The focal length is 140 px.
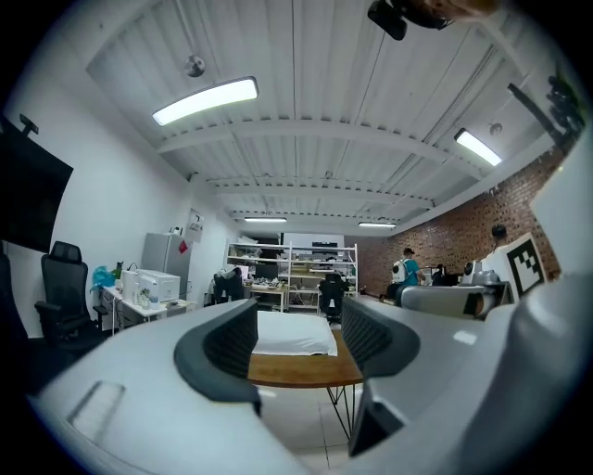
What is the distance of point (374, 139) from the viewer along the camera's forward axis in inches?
69.99

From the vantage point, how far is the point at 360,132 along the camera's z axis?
1.77 m

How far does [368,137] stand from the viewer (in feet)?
5.83

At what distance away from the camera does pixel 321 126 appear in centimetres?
174.8
